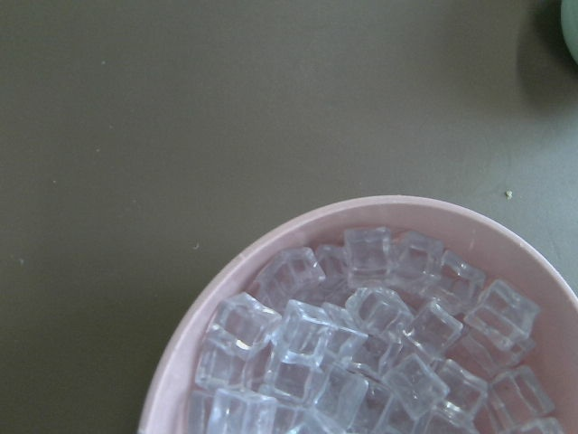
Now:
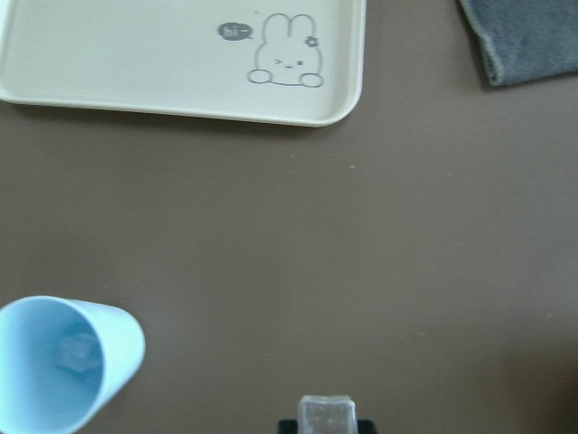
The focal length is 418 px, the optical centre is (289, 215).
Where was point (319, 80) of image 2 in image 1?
out of view
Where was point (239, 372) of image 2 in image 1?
out of view
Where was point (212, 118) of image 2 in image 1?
out of view
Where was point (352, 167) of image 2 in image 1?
out of view
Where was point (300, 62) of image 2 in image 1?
out of view
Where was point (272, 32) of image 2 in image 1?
out of view
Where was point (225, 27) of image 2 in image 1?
out of view
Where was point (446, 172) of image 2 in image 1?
[105, 59]
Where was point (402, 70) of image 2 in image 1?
out of view
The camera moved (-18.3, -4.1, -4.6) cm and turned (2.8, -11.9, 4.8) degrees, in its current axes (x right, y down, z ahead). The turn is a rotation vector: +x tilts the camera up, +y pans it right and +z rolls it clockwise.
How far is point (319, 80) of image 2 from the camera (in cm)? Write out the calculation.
Match in image 1: out of view, so can't triangulate
Depth ≈ 33.3 cm
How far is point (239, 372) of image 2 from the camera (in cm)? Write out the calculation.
Match in image 1: out of view, so can't triangulate
Depth ≈ 29.9 cm
